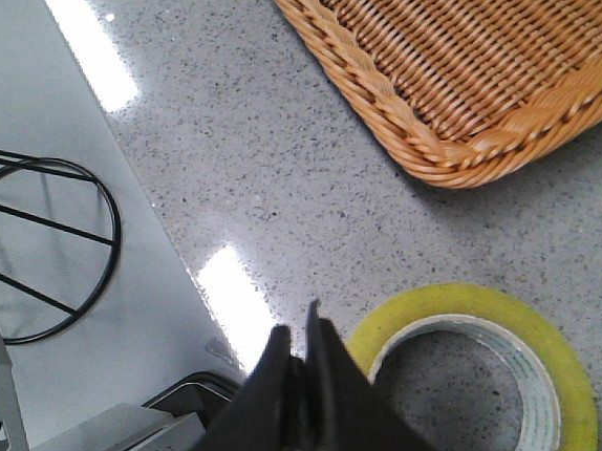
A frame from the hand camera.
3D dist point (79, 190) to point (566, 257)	1257 millimeters
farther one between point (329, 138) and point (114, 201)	point (114, 201)
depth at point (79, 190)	1317 millimeters
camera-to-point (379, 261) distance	297 millimeters
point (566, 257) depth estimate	286 millimeters
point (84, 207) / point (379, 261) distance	1167 millimeters
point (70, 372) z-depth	1186 millimeters
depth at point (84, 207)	1301 millimeters
